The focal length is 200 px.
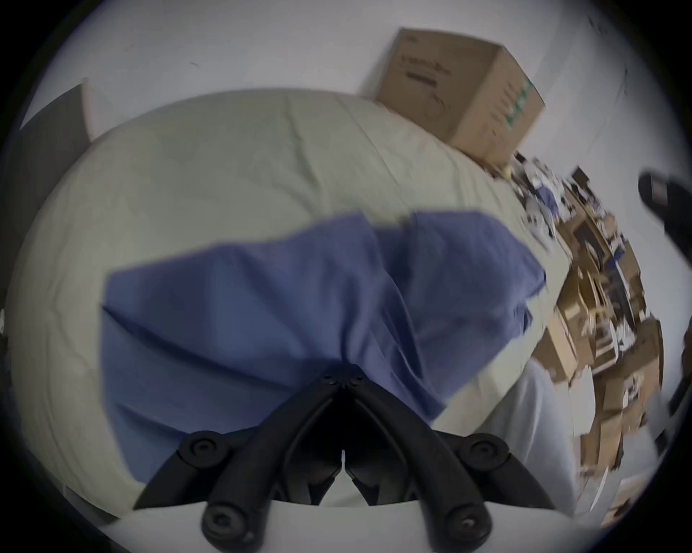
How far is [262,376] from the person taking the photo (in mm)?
110

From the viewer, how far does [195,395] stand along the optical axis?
0.304 feet

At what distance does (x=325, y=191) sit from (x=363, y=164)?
10.5cm

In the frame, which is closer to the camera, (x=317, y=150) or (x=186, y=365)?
(x=186, y=365)

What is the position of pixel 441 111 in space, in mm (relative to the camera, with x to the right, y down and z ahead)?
(363, -637, 555)

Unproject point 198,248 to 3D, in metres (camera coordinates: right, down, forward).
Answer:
(-0.125, -0.025, 0.143)

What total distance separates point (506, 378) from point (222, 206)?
353 mm

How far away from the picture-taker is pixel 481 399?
14.7 centimetres

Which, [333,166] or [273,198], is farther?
[333,166]

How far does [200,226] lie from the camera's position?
15.5 centimetres

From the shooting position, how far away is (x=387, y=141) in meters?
0.38

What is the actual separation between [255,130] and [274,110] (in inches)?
6.59

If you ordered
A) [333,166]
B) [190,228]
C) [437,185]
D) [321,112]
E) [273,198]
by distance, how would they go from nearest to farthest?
[190,228], [273,198], [333,166], [437,185], [321,112]

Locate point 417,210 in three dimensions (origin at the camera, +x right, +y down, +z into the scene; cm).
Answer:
(9.0, -8.6, 24.3)

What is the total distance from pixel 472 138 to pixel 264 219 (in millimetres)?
847

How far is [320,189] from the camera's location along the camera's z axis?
0.22 m

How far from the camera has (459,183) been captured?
350 millimetres

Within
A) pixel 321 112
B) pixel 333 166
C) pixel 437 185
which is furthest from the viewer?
pixel 321 112

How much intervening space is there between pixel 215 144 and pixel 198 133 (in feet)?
0.30

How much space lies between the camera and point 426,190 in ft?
0.93

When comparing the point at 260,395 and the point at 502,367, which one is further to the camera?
the point at 502,367

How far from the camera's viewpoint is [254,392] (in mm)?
108

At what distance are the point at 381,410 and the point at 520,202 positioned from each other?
2.569 ft
